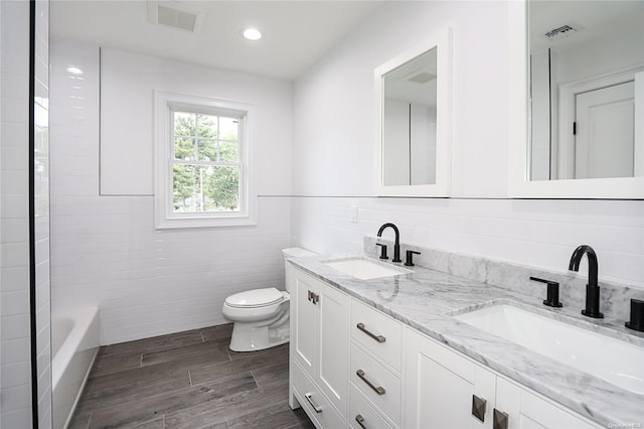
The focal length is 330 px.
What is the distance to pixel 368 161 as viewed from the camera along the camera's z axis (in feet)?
7.48

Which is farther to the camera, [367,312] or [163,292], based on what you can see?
[163,292]

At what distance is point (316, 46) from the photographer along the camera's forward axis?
2.70 m

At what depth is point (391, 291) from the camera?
134 centimetres

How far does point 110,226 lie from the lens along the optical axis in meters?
2.79

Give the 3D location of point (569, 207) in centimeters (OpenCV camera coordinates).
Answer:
(90, -2, 119)

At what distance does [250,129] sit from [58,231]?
1.84 m

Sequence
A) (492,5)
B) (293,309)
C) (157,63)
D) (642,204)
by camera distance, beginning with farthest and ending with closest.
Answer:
(157,63)
(293,309)
(492,5)
(642,204)

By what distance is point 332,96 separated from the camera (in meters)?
2.74

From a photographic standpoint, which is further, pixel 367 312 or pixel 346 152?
pixel 346 152

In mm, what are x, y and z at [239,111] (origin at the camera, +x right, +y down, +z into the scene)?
(-829, -1043, 3293)

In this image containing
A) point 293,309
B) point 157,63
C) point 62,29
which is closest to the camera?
point 293,309

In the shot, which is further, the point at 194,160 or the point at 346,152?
the point at 194,160

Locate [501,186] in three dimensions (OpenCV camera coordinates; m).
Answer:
(0.79, -0.12, 1.42)

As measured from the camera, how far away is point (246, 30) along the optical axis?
246 cm

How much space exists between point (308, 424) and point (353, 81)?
2.30 metres

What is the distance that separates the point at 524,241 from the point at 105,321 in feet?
10.3

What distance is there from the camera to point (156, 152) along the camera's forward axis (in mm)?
2918

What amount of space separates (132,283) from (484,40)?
10.2 feet

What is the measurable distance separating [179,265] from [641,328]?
3.10 meters

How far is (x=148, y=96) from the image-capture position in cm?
289

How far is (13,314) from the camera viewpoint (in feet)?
3.32

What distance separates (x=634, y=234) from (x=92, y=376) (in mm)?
3125
